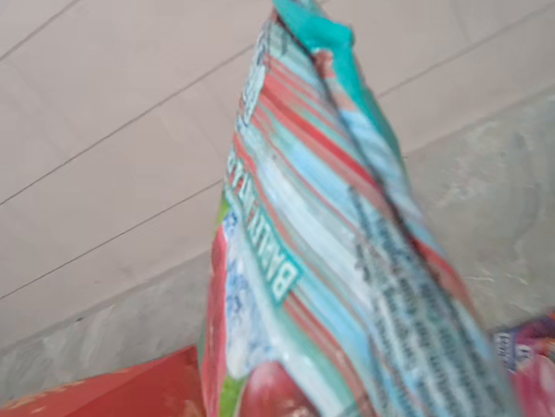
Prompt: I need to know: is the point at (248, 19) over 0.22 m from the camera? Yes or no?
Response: Yes.

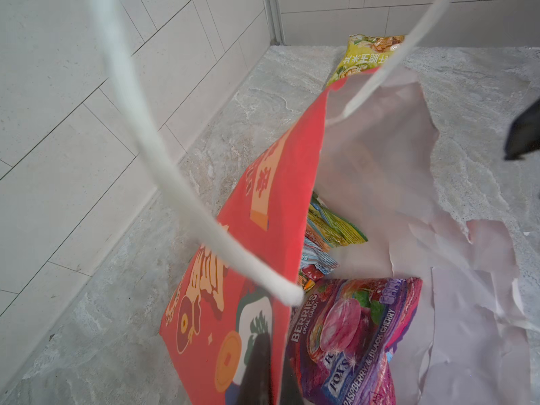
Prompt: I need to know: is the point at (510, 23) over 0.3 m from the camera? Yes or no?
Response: Yes.

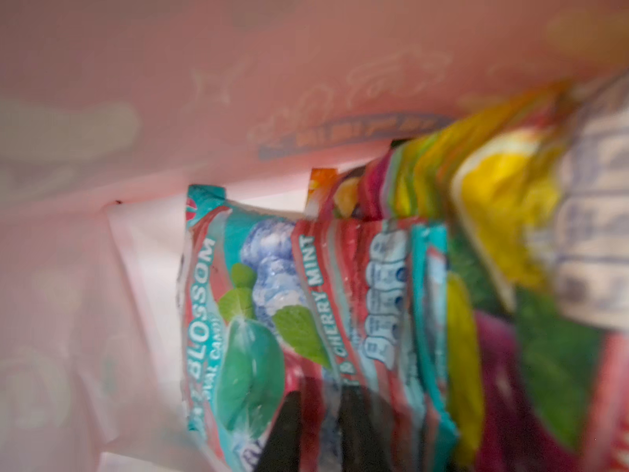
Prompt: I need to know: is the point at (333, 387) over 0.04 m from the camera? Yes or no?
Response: Yes.

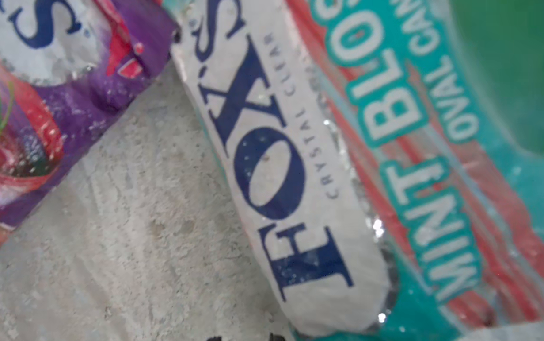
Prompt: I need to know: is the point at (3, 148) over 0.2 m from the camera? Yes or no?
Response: No.

